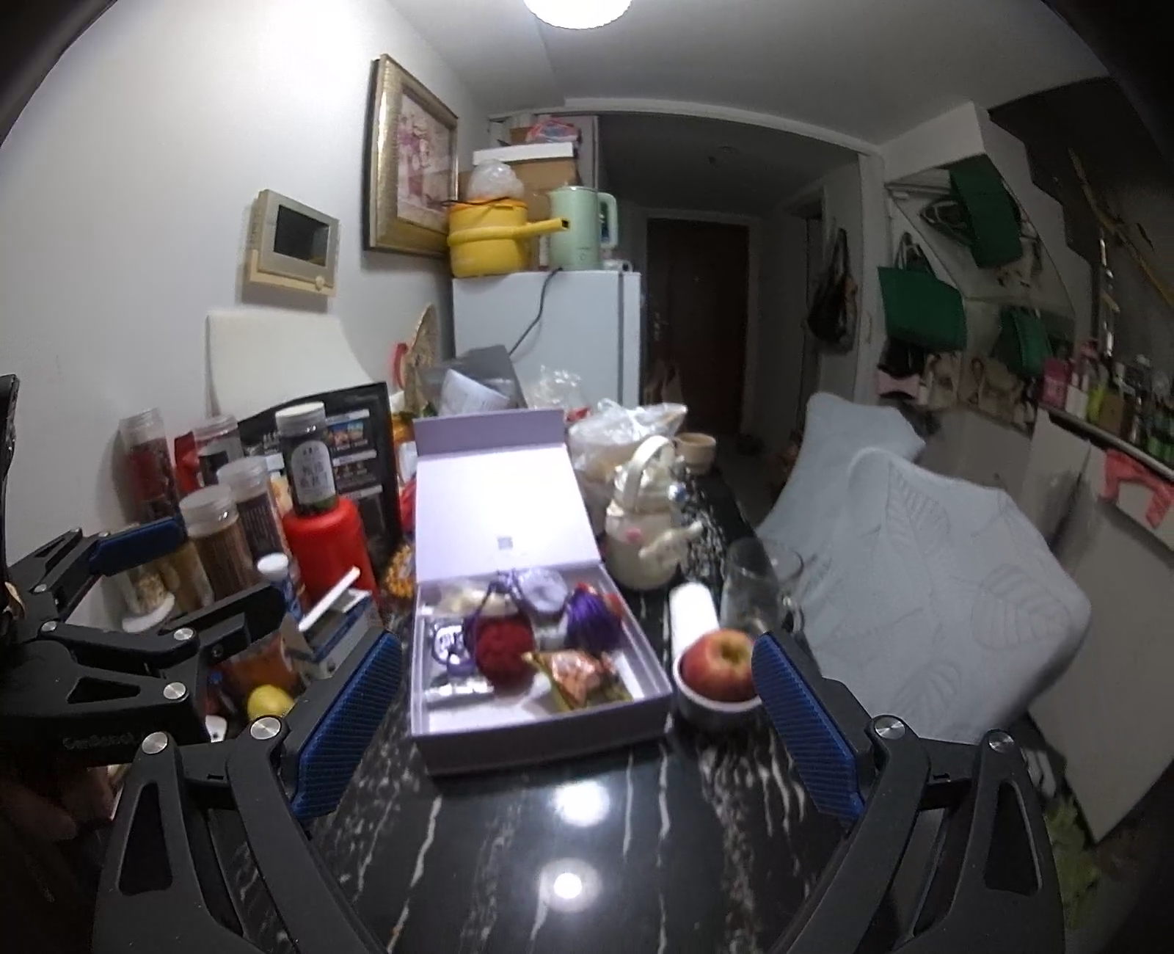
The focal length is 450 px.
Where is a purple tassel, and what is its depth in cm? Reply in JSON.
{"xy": [593, 627], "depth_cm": 43.3}
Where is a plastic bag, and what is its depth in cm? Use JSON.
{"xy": [491, 180], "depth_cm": 91.6}
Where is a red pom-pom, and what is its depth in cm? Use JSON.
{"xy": [503, 641], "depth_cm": 42.7}
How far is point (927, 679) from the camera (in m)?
0.36
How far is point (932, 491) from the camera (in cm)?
46.5
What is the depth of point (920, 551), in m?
0.45
